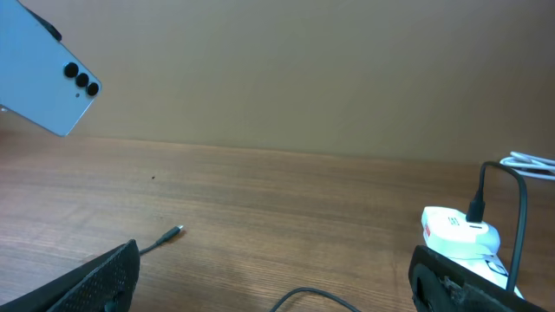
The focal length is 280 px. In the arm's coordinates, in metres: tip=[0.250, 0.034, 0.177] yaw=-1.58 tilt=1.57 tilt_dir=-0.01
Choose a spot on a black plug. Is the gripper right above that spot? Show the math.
Black plug: at (476, 208)
Spot straight below the gripper: below the picture
Offset right in the picture ≈ 0.226 m
Offset up in the picture ≈ 0.190 m
Picture right, in the arm's axes = (cos(yaw), sin(yaw)) = (cos(-1.58), sin(-1.58)) = (-0.009, -1.000)
Picture up, in the arm's axes = (-sin(yaw), cos(yaw)) = (1.000, -0.009)
Move = offset right × picture right + offset up × picture up = 0.226 × (-0.009, -1.000) + 0.190 × (1.000, -0.009) = (0.188, -0.228) m
Goal = tip + move = (0.250, 0.034) + (0.188, -0.228) = (0.438, -0.194) m
Length of the move = √(0.188² + (-0.228)²) = 0.296 m
Lined up (within 0.02 m)? 0.296 ≥ 0.02, so no
